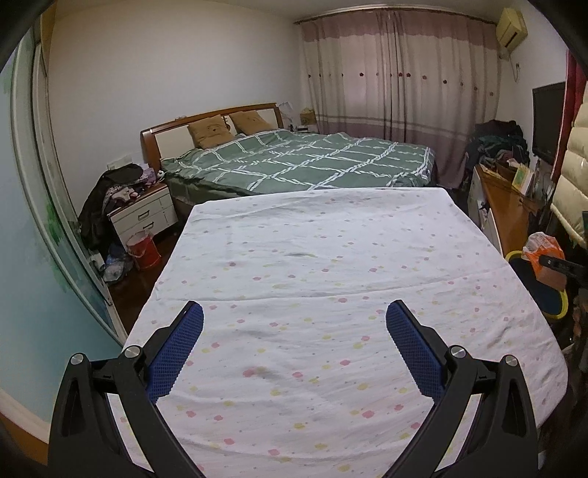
<question>Estimate, in the real 3D scene, the distance from the surface at (356,343) to the bare table near (312,257). Give it in cm. Answer in a sentence.</question>
<answer>The surface at (356,343) and the bare table near (312,257) sit about 16.0 cm from each other.</answer>
<question>Could you check if the bare table near (312,257) is closer to the camera than 14 cm?</question>
<answer>no</answer>
<question>Tell me the distance between the camera and the surface at (356,343). Give it in cm. Answer in a sentence.</question>
<answer>The surface at (356,343) appears at a camera distance of 22.2 cm.</answer>
<question>If I'm looking through this camera, how far away is the surface at (119,215) (cm)? Answer in a sentence.</question>
<answer>Looking through the camera, the surface at (119,215) is about 139.6 cm away.</answer>
<question>For this image, determine the depth of the surface at (234,150). Give it in cm. Answer in a sentence.</question>
<answer>From the lens, the surface at (234,150) is about 197.0 cm away.</answer>
